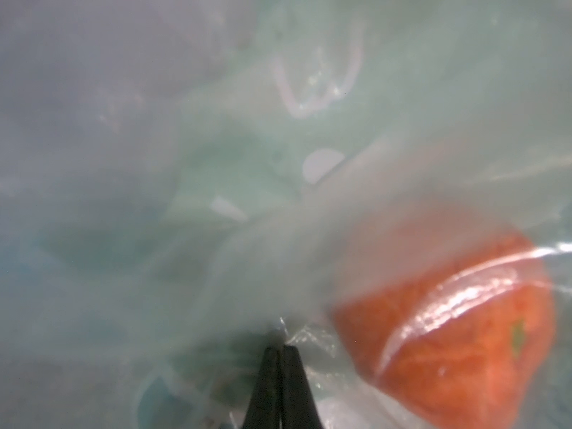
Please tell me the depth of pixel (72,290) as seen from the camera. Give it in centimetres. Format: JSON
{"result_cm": 7.3}

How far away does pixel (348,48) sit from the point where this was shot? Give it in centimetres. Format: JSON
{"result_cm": 9.1}

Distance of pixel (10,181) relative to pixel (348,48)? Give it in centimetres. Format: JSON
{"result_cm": 11.5}

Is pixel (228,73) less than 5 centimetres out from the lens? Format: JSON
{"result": false}

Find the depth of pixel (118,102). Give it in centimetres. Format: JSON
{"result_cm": 7.2}

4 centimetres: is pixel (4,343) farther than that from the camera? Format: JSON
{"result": true}

